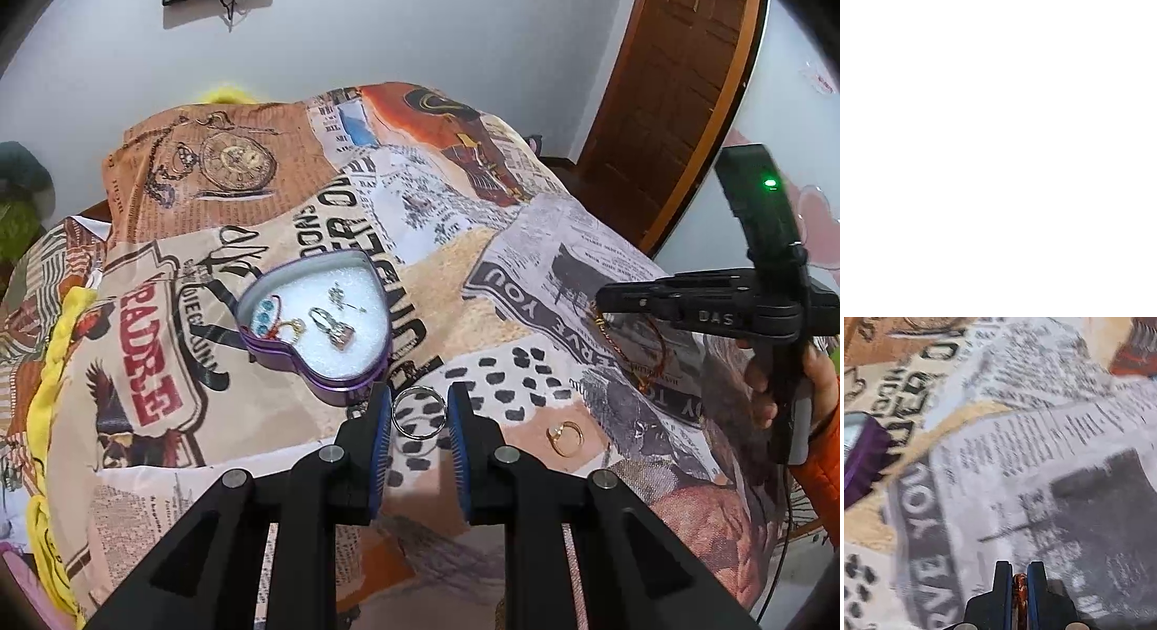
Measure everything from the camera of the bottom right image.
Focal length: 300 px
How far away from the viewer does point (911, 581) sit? 138 millimetres
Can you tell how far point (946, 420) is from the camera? 202 millimetres
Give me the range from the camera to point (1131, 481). 152 millimetres
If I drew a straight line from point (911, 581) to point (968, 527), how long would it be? 40 millimetres
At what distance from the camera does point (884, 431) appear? 244 millimetres
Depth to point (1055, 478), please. 160 millimetres
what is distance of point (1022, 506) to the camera 156 millimetres
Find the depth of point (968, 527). 152 millimetres
